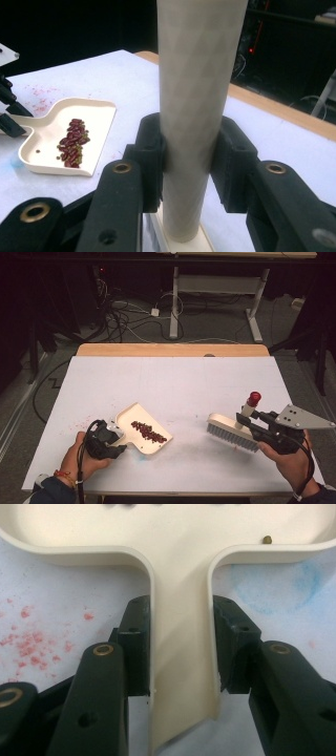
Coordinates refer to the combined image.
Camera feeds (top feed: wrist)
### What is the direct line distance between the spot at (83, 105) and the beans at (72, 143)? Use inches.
Approximately 4.2 in.

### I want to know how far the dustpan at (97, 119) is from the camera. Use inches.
Estimated at 16.2 in.

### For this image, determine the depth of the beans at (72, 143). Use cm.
35.2 cm or so.

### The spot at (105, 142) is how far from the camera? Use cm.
Its depth is about 36.2 cm.

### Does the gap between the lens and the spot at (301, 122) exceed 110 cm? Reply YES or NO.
NO.

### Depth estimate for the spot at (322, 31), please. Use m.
Maybe 0.956 m.

